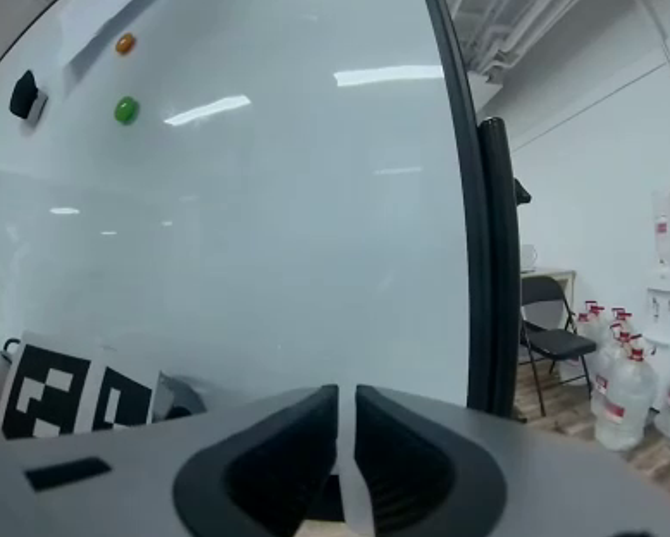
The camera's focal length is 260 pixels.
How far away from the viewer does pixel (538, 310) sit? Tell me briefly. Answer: 90.6 inches, roughly.
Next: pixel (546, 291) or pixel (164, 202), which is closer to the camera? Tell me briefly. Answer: Pixel (164, 202) is the nearer one.
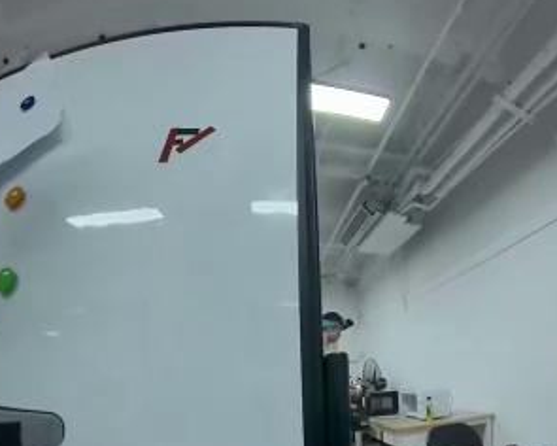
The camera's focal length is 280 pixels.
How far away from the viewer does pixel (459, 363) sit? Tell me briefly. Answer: 91.5 inches, roughly.
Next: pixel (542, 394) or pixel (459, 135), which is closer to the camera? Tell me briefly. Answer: Pixel (542, 394) is the nearer one.
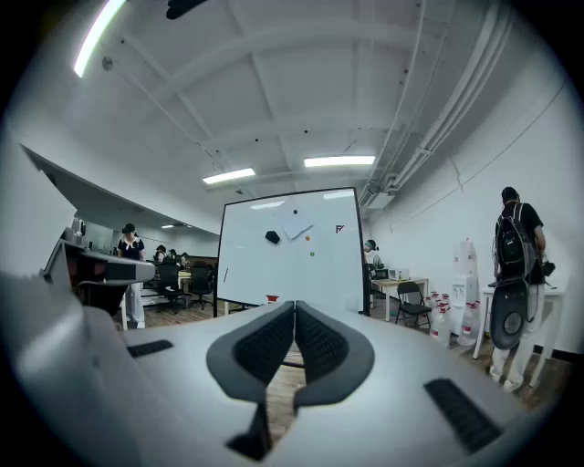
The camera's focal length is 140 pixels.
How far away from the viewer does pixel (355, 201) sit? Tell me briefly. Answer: 38.7 inches, roughly.
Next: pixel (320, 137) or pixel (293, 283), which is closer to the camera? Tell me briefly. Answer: Pixel (293, 283) is the nearer one.
